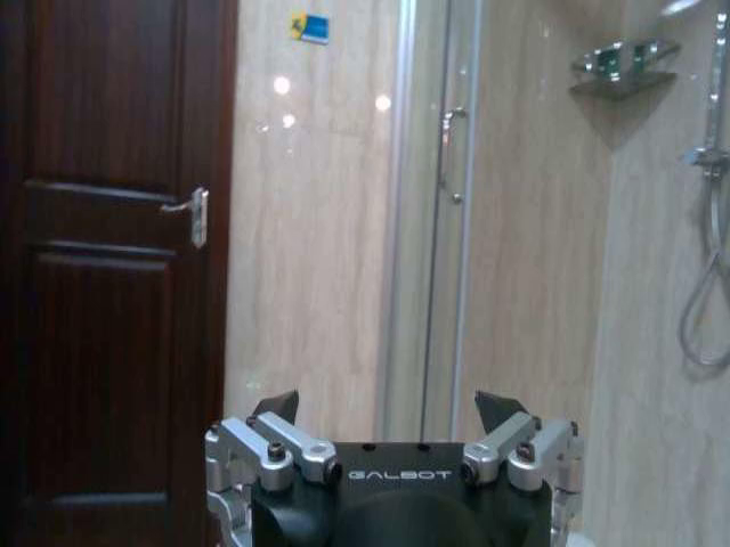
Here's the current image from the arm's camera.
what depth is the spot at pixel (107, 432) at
Maybe 48.3 in.
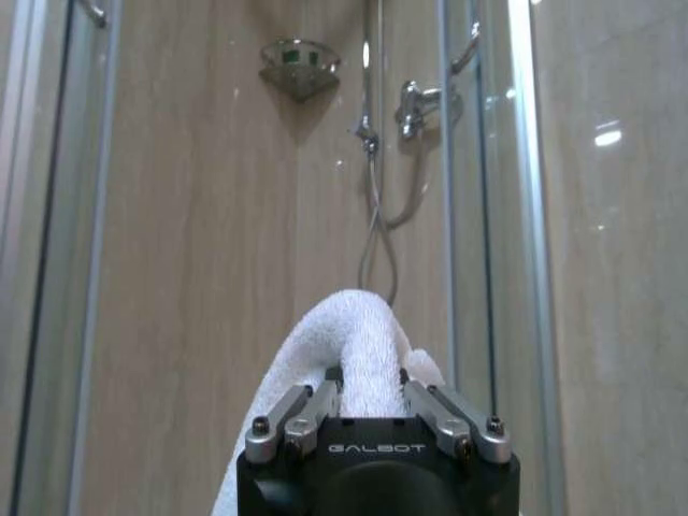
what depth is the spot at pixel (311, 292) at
Maybe 53.7 in.
